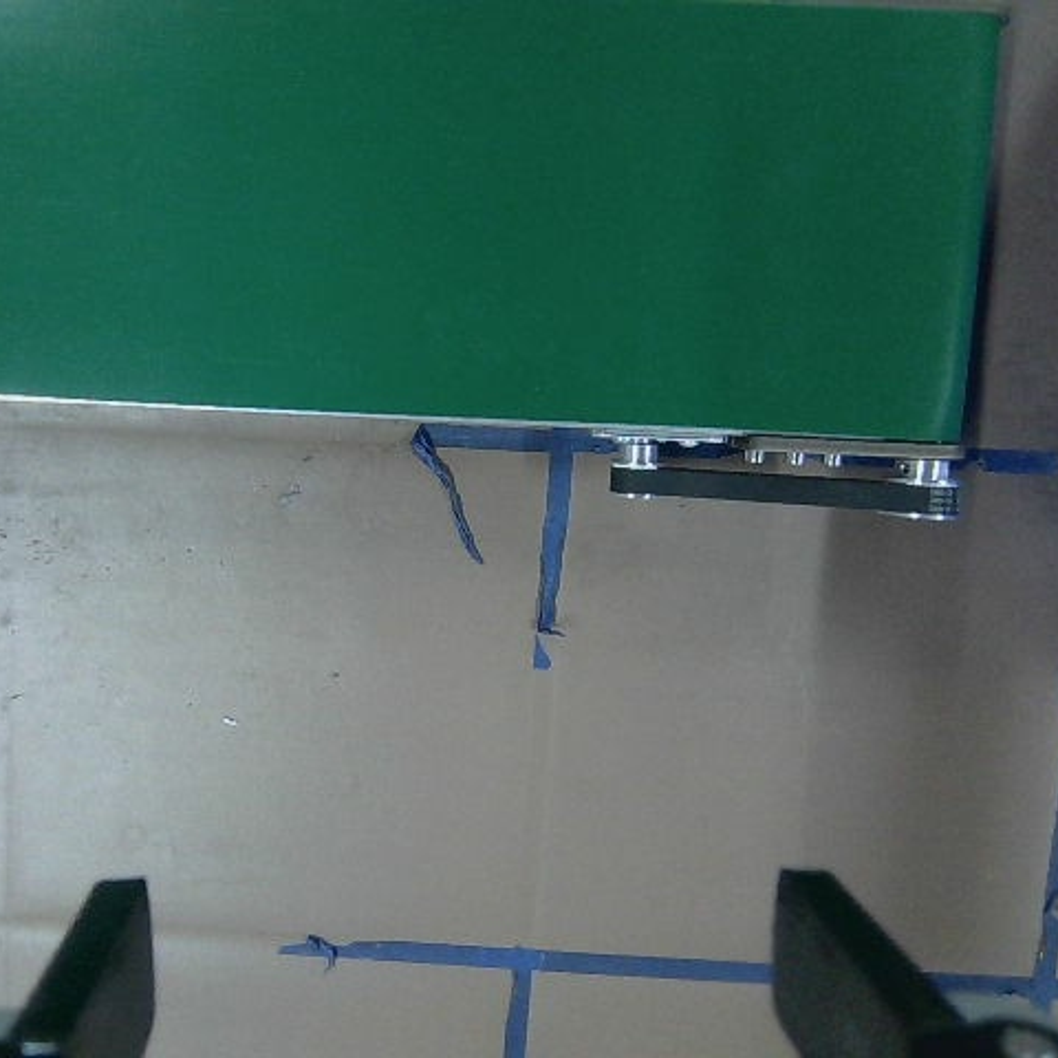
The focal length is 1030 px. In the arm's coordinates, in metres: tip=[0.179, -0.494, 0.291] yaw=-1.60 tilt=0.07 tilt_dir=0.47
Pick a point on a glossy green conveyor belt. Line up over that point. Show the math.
Glossy green conveyor belt: pixel (536, 210)
Spot straight below the gripper: (432, 623)
Error right in the picture ≈ 0.040 m
Error up in the picture ≈ 0.160 m
Picture right, in the arm's axes = (cos(yaw), sin(yaw)) = (cos(-1.60), sin(-1.60)) = (-0.029, -1.000)
Picture up, in the arm's axes = (-sin(yaw), cos(yaw)) = (1.000, -0.029)
Move = error right * picture right + error up * picture up = 0.040 * (-0.029, -1.000) + 0.160 * (1.000, -0.029) = (0.159, -0.045) m
Goal = tip + move = (0.179, -0.494) + (0.159, -0.045) = (0.338, -0.539) m
Length of the move = sqrt(0.159^2 + (-0.045)^2) = 0.165 m
Lined up before the move (within 0.02 m)? 0.165 >= 0.02, so no
